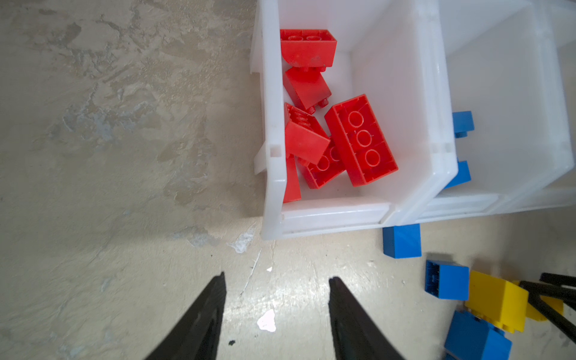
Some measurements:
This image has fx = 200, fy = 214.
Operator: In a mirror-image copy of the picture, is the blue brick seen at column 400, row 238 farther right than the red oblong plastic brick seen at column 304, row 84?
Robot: No.
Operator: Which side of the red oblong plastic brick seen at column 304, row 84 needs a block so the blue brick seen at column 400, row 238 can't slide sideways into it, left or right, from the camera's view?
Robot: Right.
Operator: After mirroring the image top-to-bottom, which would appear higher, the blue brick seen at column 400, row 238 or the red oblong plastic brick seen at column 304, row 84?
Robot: The blue brick.
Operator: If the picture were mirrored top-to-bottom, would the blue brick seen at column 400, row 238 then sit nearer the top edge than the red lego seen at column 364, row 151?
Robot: Yes.
